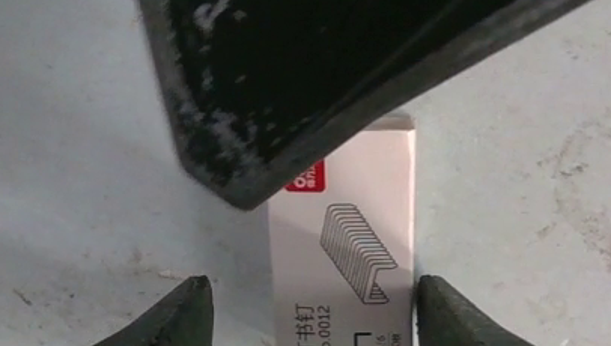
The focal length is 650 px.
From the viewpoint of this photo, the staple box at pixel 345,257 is one hundred thirty-three millimetres away.
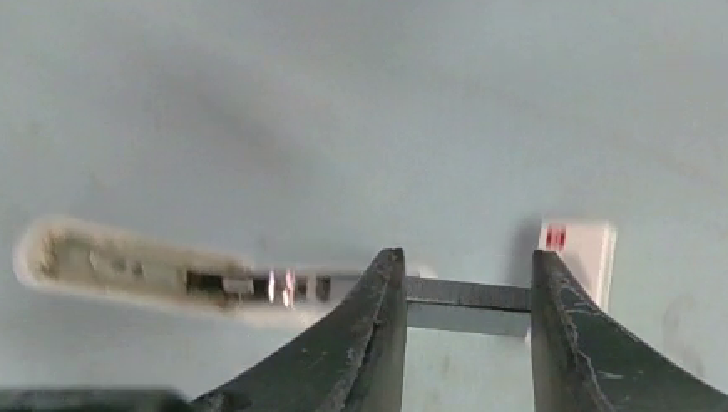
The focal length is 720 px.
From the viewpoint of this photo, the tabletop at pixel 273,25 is four hundred forty-one millimetres away.
